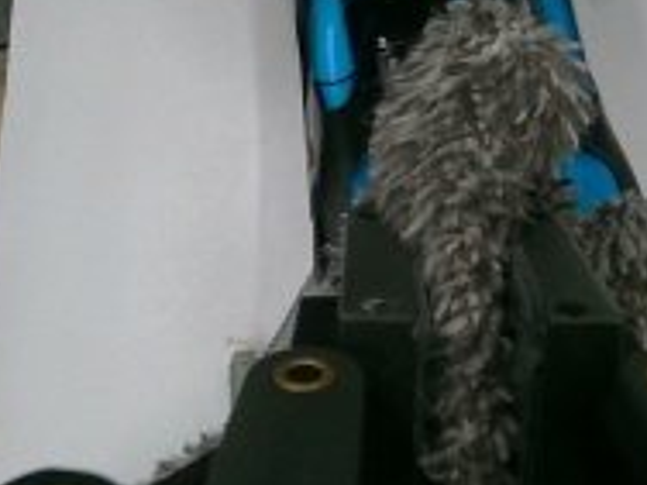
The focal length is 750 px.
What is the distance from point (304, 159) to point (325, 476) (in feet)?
0.447

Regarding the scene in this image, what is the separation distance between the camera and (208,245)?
0.602 feet

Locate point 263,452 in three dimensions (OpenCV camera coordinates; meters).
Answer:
(-0.005, 0.017, 0.062)

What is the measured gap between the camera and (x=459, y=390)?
8.3 cm

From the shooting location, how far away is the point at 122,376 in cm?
17.3

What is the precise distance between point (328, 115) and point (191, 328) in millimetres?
59

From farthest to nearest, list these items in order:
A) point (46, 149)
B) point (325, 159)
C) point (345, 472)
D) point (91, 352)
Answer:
1. point (46, 149)
2. point (91, 352)
3. point (325, 159)
4. point (345, 472)

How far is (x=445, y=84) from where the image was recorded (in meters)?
0.099

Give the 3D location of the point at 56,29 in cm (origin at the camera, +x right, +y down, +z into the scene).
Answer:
(-7.7, -6.2, 21.8)

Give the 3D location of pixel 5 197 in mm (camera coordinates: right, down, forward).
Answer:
(-81, -12, 196)

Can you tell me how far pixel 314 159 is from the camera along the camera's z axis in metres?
0.161

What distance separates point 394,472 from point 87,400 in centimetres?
10.9

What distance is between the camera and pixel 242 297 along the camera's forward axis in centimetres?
17.7

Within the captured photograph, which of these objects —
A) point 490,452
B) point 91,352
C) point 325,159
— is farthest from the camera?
point 91,352

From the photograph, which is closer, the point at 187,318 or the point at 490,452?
the point at 490,452

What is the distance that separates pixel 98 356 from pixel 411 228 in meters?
0.108

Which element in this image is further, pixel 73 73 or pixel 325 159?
pixel 73 73

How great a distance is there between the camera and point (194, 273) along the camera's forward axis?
0.181 metres

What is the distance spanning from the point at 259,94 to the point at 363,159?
6.0 cm

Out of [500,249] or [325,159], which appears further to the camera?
[325,159]

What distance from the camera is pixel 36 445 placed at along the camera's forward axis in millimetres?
169

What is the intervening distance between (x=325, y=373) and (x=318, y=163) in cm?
8.9

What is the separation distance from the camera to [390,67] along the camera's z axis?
0.524 feet
